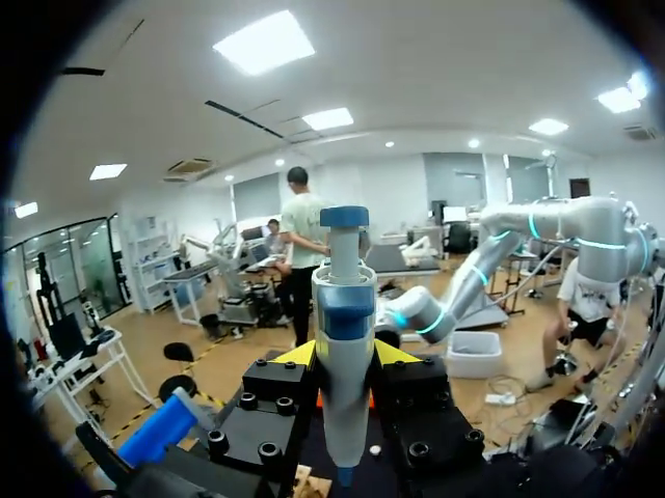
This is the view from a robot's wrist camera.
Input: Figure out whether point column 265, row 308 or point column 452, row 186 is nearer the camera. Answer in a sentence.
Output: It looks like point column 265, row 308 is nearer.
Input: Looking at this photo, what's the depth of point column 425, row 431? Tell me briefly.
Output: Maybe 0.05 m.
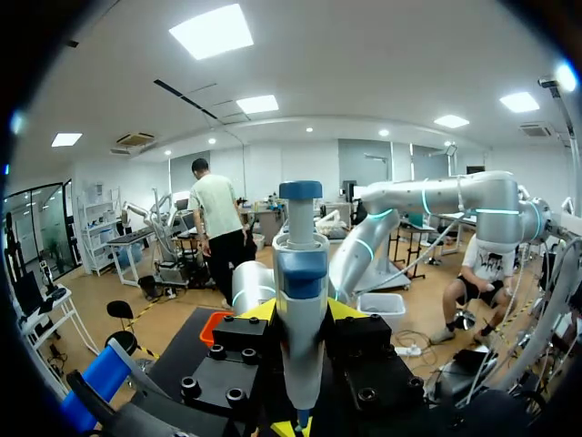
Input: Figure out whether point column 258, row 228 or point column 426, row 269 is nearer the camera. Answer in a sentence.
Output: It looks like point column 426, row 269 is nearer.
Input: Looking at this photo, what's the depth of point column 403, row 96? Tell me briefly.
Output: Maybe 2.15 m.
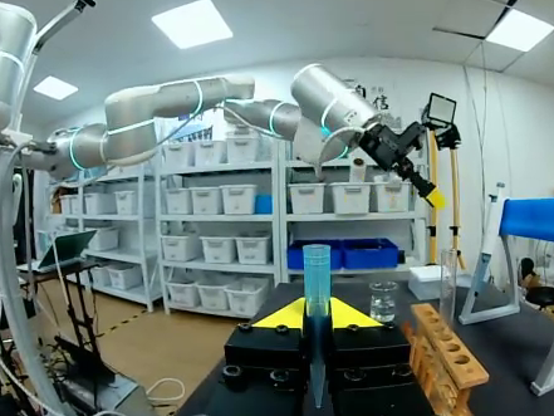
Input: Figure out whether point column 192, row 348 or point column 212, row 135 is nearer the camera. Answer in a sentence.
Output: It looks like point column 192, row 348 is nearer.
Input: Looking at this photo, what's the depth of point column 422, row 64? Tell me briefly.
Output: Maybe 2.26 m.
